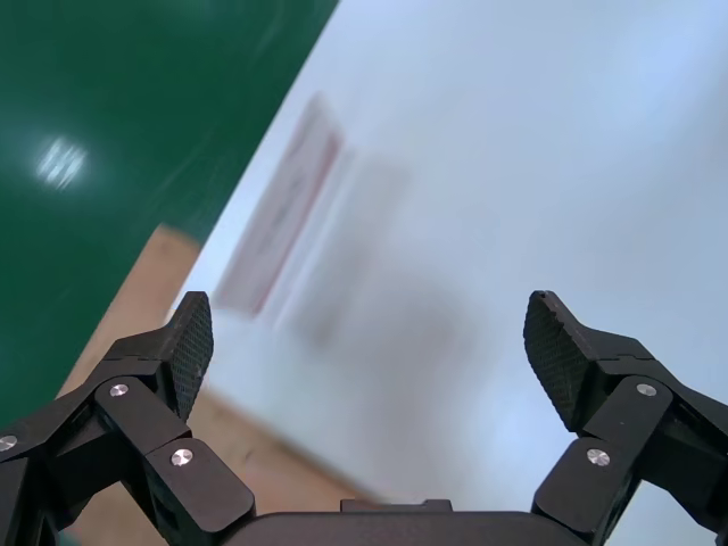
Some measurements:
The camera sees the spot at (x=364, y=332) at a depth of 389 mm.
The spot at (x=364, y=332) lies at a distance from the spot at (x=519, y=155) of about 189 mm.
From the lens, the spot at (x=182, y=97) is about 453 mm away.
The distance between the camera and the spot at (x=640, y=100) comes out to 409 mm.
